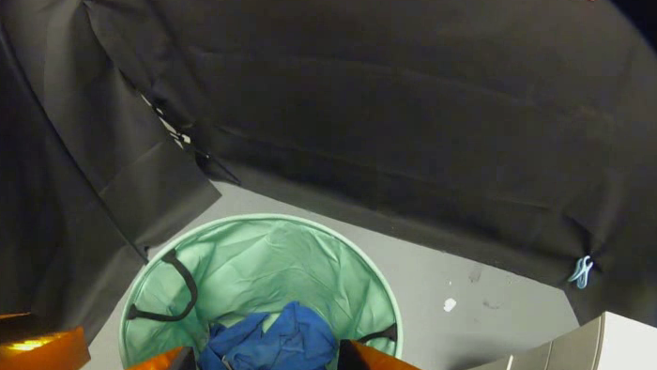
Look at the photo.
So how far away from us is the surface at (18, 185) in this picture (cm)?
43.9 cm
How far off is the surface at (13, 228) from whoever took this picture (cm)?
42.4 cm
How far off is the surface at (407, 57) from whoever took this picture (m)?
0.574 m
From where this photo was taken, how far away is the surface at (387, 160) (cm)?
78.1 cm
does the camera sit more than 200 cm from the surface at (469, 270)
no
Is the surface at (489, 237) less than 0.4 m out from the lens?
no
